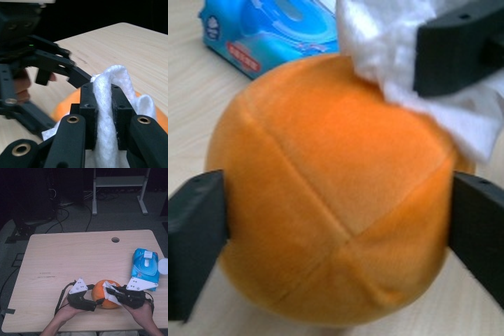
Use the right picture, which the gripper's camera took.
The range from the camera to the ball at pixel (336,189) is 0.076 m.
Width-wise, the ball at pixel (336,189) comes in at 0.080 m.
